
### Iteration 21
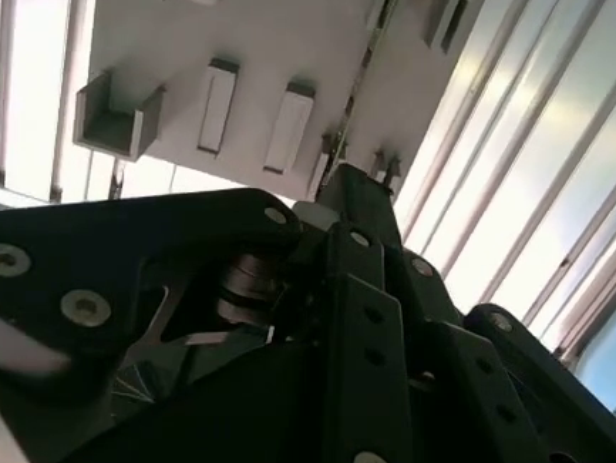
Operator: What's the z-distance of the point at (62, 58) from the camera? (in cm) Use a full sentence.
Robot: Seen from the camera, the point at (62, 58) lies at a depth of 34.5 centimeters.

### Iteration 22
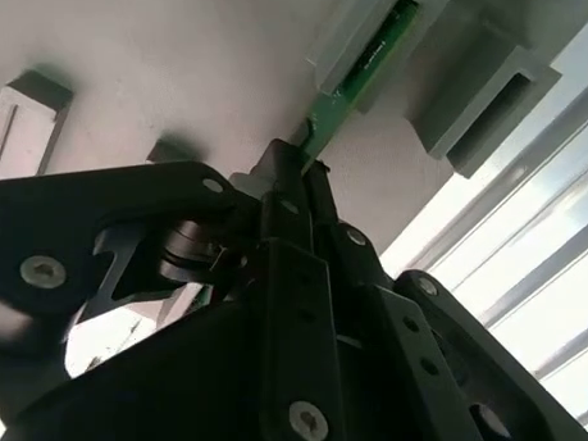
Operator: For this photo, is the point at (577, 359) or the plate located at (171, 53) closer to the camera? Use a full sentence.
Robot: Measured from the camera, the closer of the point at (577, 359) and the plate located at (171, 53) is the plate located at (171, 53).
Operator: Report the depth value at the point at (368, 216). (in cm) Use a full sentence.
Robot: The point at (368, 216) appears at a camera distance of 17.9 centimeters.
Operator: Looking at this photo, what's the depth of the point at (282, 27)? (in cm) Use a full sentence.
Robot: The z-distance from the camera to the point at (282, 27) is 14.5 centimeters.
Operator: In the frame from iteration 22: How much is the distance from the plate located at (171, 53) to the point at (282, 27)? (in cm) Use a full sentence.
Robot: The estimated distance from the point at (282, 27) to the plate located at (171, 53) is 3.4 centimeters.

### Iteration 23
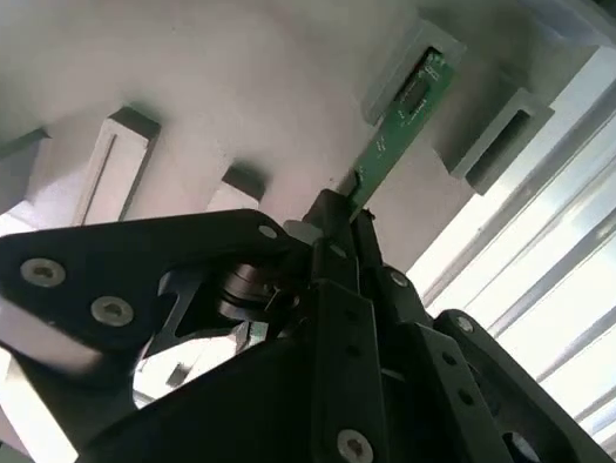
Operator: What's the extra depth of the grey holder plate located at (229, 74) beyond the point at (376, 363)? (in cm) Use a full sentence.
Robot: The difference in camera distance, the grey holder plate located at (229, 74) minus the point at (376, 363), is 8.6 centimeters.

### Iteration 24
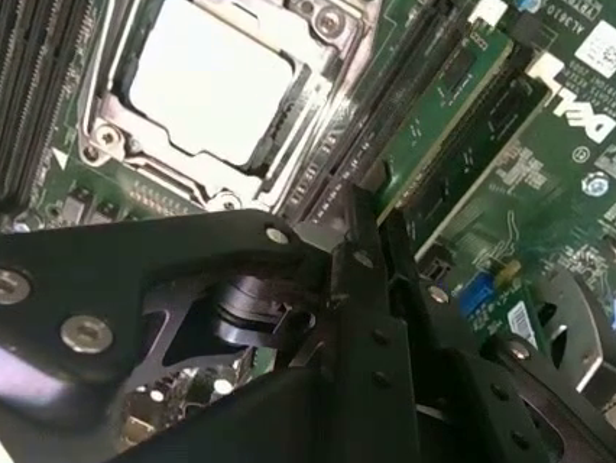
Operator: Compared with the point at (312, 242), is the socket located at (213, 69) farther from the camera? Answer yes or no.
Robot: yes
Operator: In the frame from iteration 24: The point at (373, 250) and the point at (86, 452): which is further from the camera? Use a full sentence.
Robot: As for the point at (373, 250) and the point at (86, 452), the farther away is the point at (373, 250).
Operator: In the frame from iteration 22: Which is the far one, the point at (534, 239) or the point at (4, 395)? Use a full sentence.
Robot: Comparing how far the point at (534, 239) and the point at (4, 395) are from the camera, the farther is the point at (534, 239).
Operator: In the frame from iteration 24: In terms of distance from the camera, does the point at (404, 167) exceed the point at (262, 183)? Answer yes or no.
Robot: no
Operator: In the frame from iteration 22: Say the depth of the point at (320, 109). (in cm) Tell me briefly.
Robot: The camera depth at the point at (320, 109) is 15.4 centimeters.
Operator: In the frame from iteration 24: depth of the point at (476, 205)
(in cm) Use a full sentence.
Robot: The photo places the point at (476, 205) at a depth of 19.1 centimeters.
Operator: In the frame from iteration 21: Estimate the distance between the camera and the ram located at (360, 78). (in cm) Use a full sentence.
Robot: From the lens, the ram located at (360, 78) is about 33.1 centimeters away.
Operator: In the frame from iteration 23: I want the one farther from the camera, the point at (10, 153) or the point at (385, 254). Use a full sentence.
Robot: When the point at (10, 153) and the point at (385, 254) are compared by camera distance, the farther is the point at (385, 254).
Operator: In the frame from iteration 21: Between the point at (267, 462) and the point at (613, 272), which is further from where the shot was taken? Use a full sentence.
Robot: Between the point at (267, 462) and the point at (613, 272), the one that lies farther from the camera is the point at (613, 272).
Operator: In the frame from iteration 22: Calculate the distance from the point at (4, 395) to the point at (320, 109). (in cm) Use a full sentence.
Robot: The 3D distance between the point at (4, 395) and the point at (320, 109) comes to 11.5 centimeters.
